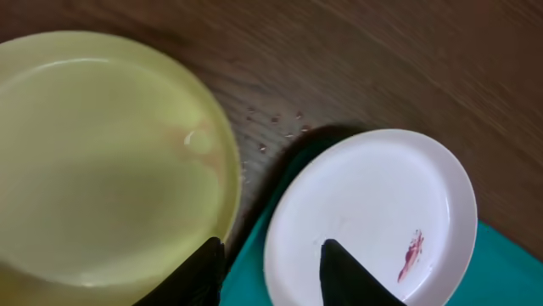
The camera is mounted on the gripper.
Would someone who claims the yellow plate at 93,161 lies right of the image centre be mistaken?
(A) yes
(B) no

A

Suppose the image is mirrored across its vertical midline. Is the yellow plate at 93,161 then right or left of centre?
(A) right
(B) left

A

Which side of the image centre is crowded by the white plate at 372,204, right or left?
(A) left
(B) right

B

